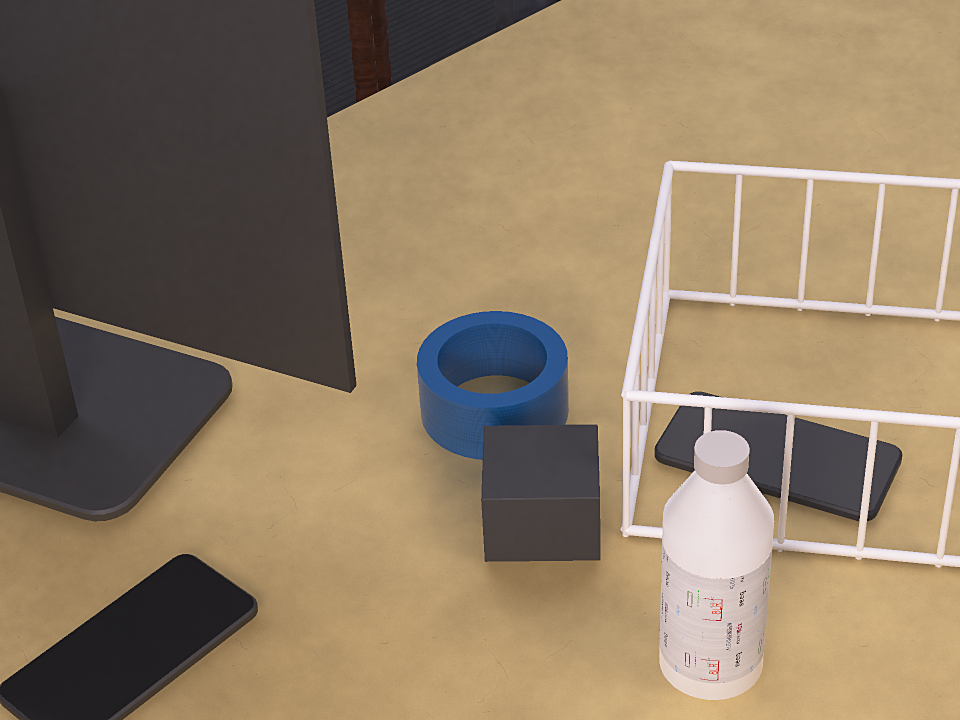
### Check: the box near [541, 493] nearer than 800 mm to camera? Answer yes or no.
No.

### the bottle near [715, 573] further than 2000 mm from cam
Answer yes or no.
No.

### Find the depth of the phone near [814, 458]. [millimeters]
1277

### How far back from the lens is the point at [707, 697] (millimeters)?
1130

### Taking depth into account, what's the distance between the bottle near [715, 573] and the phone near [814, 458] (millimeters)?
240

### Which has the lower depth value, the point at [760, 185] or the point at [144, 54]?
point at [144, 54]

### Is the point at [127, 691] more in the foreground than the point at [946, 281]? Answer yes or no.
Yes.

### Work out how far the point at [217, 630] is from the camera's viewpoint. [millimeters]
1180

